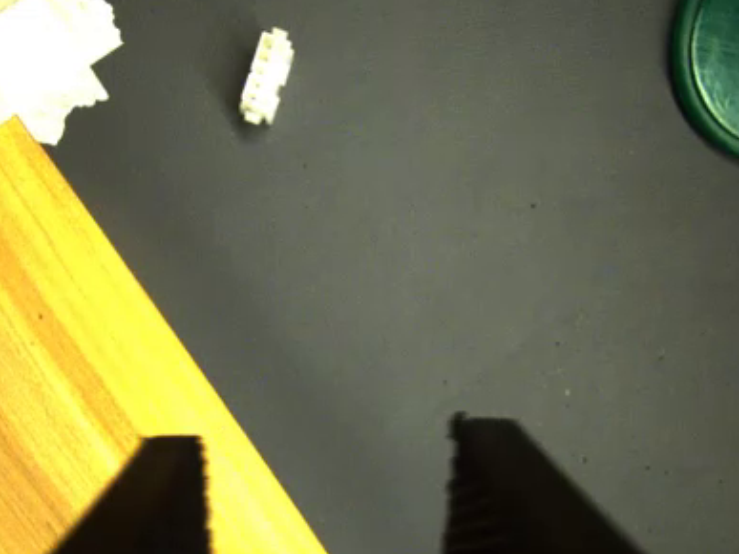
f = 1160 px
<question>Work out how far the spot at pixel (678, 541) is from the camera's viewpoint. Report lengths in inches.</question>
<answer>16.0 inches.</answer>
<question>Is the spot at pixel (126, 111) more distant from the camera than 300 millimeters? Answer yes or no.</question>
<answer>Yes.</answer>
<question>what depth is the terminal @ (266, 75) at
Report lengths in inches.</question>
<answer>14.1 inches.</answer>
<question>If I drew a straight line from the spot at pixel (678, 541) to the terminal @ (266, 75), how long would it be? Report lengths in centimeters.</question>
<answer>21.3 centimeters.</answer>
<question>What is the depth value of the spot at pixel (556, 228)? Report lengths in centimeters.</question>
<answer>39.8 centimeters.</answer>
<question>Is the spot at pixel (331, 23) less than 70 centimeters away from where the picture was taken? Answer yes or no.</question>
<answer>Yes.</answer>
